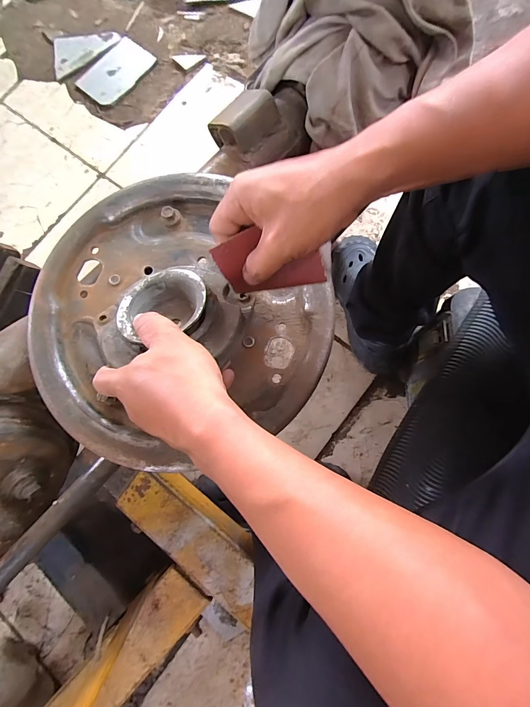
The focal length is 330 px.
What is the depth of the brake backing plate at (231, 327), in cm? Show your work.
Edges: (29, 321), (335, 321)
Real span ~ 28.5 cm
Apparent span = 335 - 29 = 306 px
Distance = focal length * real span / apparent span = 330 * 28.5 / 306 = 30.7 cm
